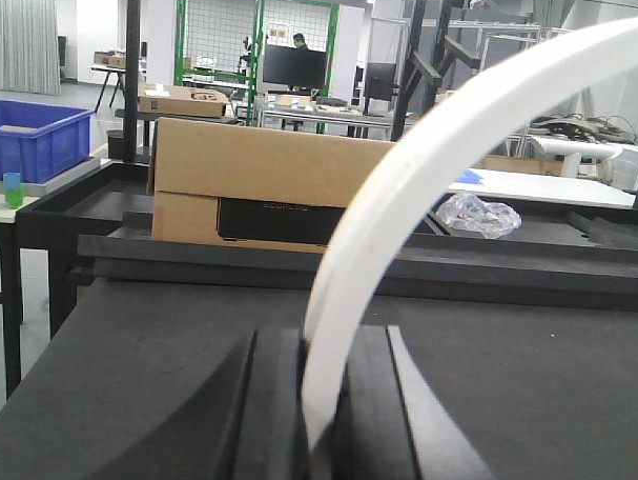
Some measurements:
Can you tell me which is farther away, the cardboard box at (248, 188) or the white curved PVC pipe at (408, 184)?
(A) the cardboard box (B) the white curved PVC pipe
A

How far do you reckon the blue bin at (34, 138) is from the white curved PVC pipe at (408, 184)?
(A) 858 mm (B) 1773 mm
B

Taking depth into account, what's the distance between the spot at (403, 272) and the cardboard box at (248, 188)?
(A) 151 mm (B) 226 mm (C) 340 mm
C

